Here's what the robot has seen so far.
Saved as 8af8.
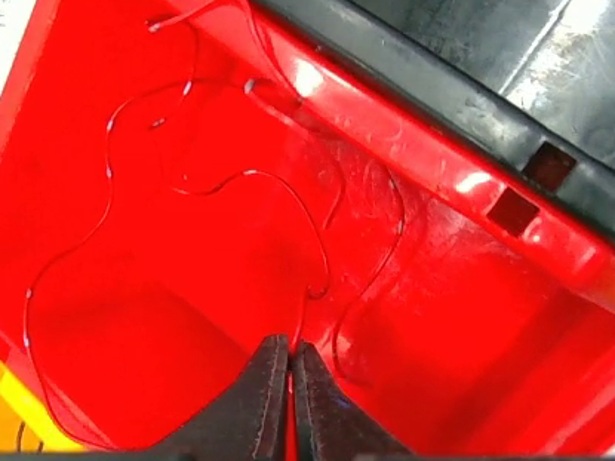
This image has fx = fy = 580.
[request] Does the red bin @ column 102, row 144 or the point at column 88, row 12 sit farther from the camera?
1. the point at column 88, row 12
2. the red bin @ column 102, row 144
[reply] 2.
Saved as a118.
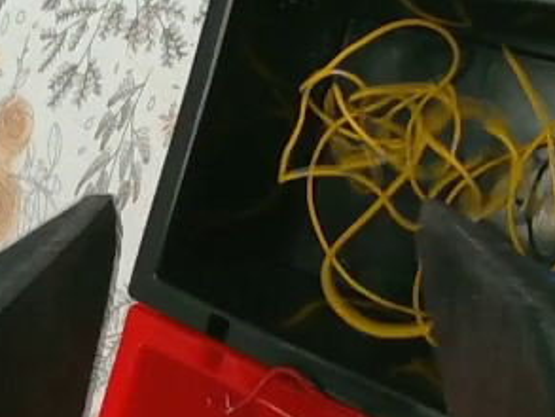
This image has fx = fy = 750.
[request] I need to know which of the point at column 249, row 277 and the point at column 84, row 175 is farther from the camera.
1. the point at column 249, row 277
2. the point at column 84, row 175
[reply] 2.
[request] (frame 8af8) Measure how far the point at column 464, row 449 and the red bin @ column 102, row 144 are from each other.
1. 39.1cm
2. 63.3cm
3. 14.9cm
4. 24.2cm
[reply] 3.
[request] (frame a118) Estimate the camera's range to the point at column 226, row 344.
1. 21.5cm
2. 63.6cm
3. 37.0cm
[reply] 1.
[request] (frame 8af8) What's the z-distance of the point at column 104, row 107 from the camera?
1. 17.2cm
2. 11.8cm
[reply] 1.
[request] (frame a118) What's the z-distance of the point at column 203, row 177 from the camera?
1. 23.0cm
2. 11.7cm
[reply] 1.
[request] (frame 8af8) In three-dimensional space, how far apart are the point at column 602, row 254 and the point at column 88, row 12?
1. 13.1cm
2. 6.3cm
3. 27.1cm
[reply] 1.
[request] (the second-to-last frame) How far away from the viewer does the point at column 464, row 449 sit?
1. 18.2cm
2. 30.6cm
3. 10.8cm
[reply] 1.
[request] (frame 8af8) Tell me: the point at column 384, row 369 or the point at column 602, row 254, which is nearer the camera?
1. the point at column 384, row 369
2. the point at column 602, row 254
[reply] 2.
